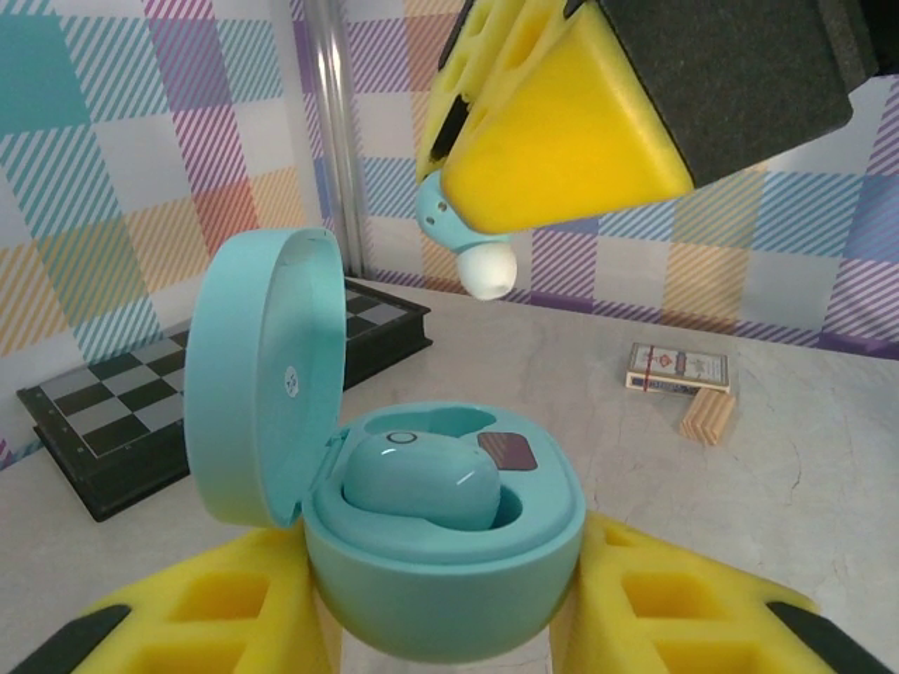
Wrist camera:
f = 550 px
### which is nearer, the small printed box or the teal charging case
teal charging case

